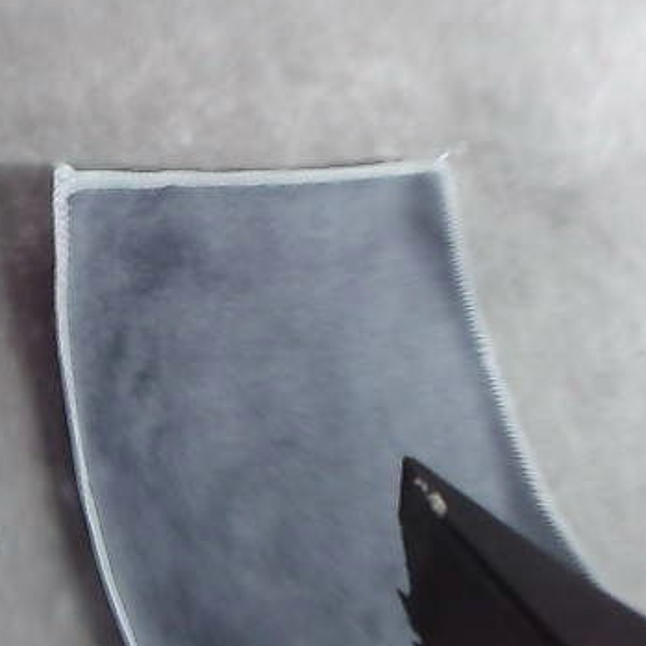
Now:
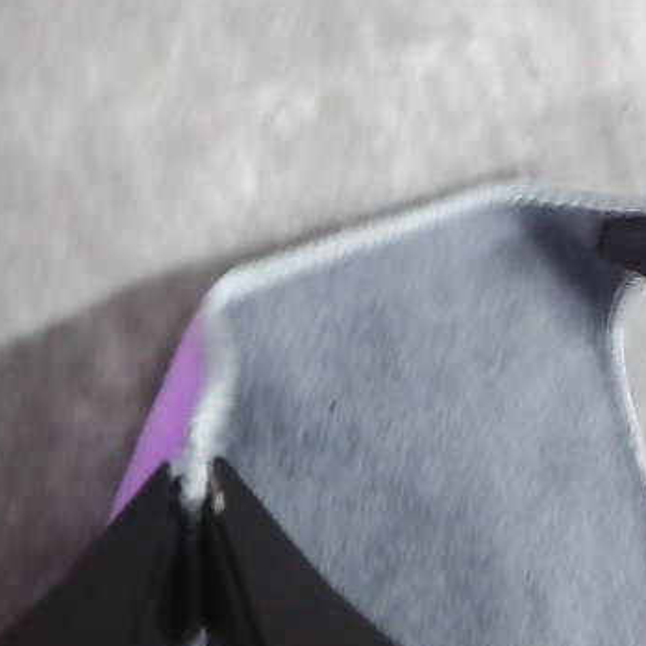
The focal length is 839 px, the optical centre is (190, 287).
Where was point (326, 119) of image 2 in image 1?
[240, 114]
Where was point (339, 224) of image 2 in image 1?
[246, 169]
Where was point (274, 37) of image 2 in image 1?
[208, 68]
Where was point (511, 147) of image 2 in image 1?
[382, 150]
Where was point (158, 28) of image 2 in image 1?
[136, 55]
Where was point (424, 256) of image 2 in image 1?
[306, 198]
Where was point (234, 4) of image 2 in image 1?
[182, 48]
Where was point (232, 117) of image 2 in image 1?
[178, 104]
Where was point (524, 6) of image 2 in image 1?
[399, 71]
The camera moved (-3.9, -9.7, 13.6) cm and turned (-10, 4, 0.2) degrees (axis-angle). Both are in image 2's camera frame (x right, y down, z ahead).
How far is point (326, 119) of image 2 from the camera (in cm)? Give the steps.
Match in image 1: (240, 114)
Lens distortion: small
Corrected for the turn = (240, 114) rotated by (10, -4, -0.2) degrees = (181, -46)
Shift in y = -46 − 119 = -165 px
Pixels from centre = -46 − 287 = -333 px
Depth = (focal length × move down − pixels from centre × move ahead) ÷ shift = (839 × (-9.7) − (-333) × 13.6) ÷ (-165) = (-8138.3 − (-4528.8)) ÷ (-165) = -3609.5 ÷ (-165) = 21.9 cm
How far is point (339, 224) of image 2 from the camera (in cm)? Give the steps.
Match in image 1: (246, 169)
Lens distortion: small
Corrected for the turn = (246, 169) rotated by (10, -4, -0.2) degrees = (188, 15)
Shift in y = 15 − 224 = -209 px
Pixels from centre = 15 − 287 = -272 px
Depth = (focal length × move down − pixels from centre × move ahead) ÷ shift = (839 × (-9.7) − (-272) × 13.6) ÷ (-209) = (-8138.3 − (-3699.2)) ÷ (-209) = -4439.1 ÷ (-209) = 21.2 cm
